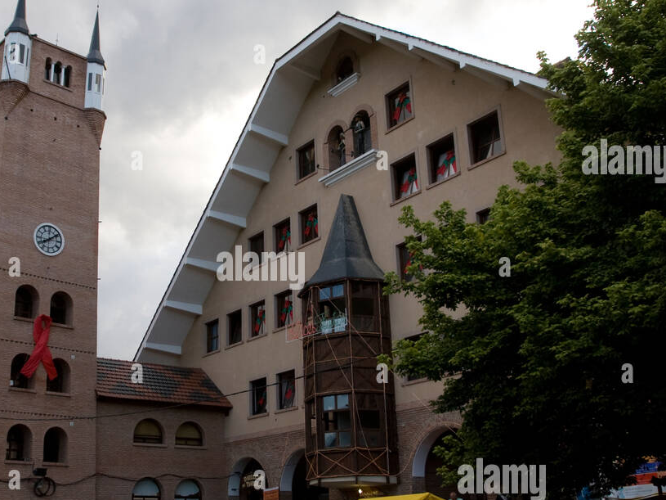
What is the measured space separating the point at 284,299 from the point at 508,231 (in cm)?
1886

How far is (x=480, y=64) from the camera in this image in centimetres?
2523

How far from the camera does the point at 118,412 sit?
103 ft

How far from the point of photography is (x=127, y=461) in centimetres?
3093

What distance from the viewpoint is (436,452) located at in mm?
16183

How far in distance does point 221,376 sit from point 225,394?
0.92 meters

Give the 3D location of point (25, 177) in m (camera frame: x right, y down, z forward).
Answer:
(-13.29, -3.18, 32.11)

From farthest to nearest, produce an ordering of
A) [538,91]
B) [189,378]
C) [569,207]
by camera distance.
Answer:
[189,378]
[538,91]
[569,207]

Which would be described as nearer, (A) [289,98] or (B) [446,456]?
(B) [446,456]

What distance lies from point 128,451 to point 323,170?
47.2 ft

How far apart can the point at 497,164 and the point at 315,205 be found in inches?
349

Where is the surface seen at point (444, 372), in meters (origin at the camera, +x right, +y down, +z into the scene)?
(2.19, 2.44, 15.21)

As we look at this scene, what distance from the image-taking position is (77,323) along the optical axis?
31794mm

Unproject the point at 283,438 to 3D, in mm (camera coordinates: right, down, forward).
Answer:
(-1966, 7586, 30177)

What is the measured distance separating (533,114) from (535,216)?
473 inches

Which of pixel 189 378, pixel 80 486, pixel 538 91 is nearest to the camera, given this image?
pixel 538 91

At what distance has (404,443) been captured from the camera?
25.8 meters

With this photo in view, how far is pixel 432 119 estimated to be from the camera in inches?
1101

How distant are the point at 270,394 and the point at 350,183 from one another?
9.31 metres

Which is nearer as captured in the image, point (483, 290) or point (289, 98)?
point (483, 290)

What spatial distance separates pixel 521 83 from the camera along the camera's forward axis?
24081 millimetres

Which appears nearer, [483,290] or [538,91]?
[483,290]

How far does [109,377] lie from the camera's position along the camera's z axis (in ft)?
106
